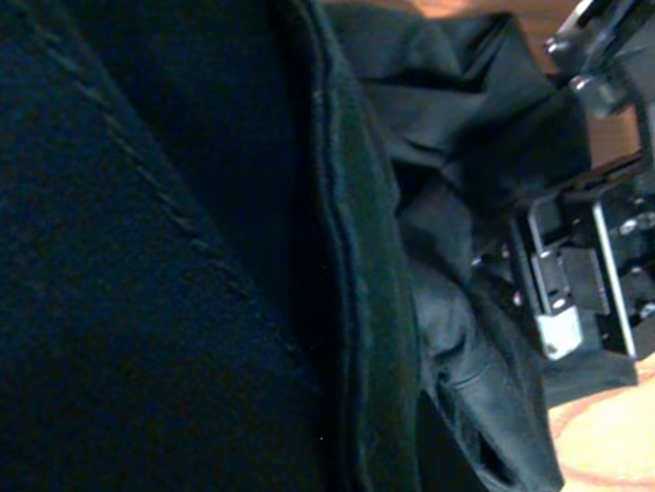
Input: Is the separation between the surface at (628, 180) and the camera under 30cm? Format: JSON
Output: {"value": true}
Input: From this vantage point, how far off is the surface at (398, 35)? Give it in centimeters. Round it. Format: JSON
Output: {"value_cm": 26}
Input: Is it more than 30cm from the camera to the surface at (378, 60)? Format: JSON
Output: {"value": false}
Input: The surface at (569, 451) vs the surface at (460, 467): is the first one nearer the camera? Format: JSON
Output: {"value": false}
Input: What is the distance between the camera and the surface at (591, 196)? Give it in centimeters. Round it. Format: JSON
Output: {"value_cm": 16}
